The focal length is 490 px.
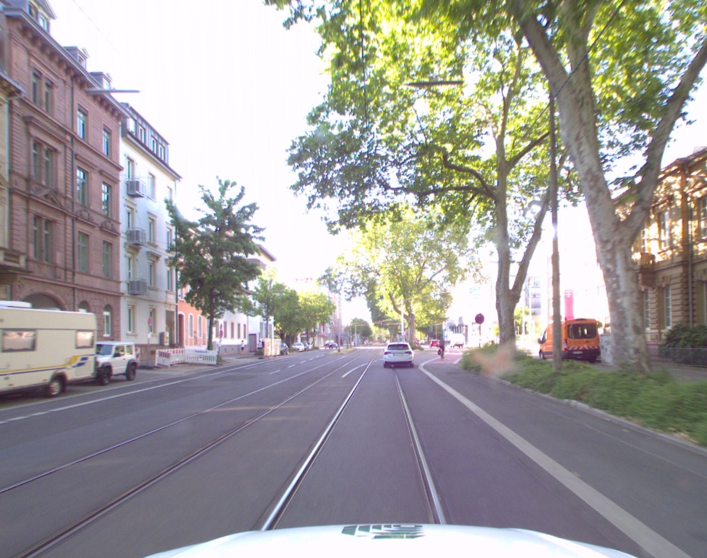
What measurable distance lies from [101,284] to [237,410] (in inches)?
938

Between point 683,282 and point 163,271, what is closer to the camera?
point 683,282

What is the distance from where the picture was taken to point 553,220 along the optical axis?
14.3 meters

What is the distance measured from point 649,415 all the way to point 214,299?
110 ft

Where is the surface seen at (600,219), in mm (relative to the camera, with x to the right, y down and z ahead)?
(5382, -1239, 10726)

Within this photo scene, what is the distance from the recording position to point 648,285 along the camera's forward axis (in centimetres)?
2799

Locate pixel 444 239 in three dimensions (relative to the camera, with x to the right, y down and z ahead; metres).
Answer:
(12.25, -4.99, 66.71)

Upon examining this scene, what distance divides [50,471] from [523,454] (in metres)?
5.89

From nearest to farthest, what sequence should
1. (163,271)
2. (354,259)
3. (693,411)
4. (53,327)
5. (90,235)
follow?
1. (693,411)
2. (53,327)
3. (90,235)
4. (163,271)
5. (354,259)

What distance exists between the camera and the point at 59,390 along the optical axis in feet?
53.5

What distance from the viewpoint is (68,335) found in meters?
16.7

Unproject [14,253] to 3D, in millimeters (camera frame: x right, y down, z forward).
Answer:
(-14545, -964, 22209)

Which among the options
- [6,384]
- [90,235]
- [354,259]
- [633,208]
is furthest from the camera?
[354,259]

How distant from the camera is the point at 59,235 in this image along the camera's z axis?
89.2 ft

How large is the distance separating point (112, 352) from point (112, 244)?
14.2 m

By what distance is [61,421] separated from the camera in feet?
33.8

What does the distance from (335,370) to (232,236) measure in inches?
635

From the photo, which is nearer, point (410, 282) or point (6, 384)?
point (6, 384)

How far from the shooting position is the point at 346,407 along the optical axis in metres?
11.2

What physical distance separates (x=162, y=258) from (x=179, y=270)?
9.83ft

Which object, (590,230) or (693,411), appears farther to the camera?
(590,230)

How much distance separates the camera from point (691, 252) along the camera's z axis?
24793 mm

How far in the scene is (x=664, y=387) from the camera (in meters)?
8.07
